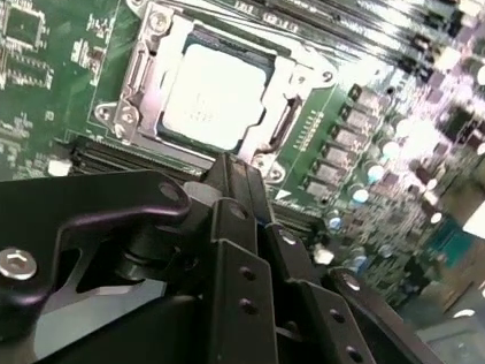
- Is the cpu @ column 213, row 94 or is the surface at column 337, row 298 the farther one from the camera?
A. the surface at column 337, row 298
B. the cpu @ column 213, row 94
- B
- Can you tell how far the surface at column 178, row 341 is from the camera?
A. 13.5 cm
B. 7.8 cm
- B
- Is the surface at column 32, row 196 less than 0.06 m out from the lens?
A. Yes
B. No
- B
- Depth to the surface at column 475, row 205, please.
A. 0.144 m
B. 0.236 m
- B
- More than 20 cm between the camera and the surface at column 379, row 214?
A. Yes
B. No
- A
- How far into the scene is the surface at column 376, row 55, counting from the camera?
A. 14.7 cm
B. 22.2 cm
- B
